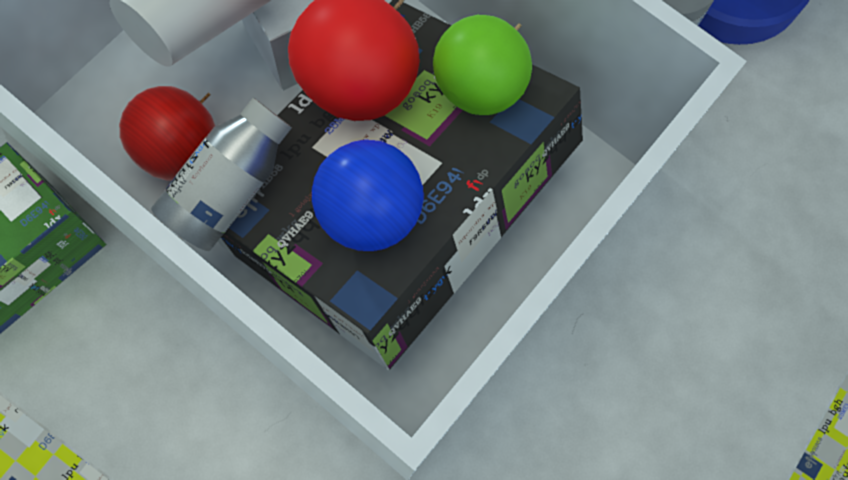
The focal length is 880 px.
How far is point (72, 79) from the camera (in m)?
0.673
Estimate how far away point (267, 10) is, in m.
0.610
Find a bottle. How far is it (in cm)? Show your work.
Location: (222, 176)
Endpoints: (196, 151), (253, 195)
Size in the image = √((253 - 196)² + (195 - 151)²) = 72 px
True size ≈ 4.3 cm
Distance from the camera = focal length × true size / size in the image = 880 × 4.3 / 72 = 52.6 cm
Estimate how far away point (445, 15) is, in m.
0.693
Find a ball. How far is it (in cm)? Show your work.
Location: (367, 195)
Endpoints: (312, 195), (422, 195)
Size in the image = 422 - 312 = 110 px
True size ≈ 6.3 cm
Distance from the camera = focal length × true size / size in the image = 880 × 6.3 / 110 = 50.4 cm
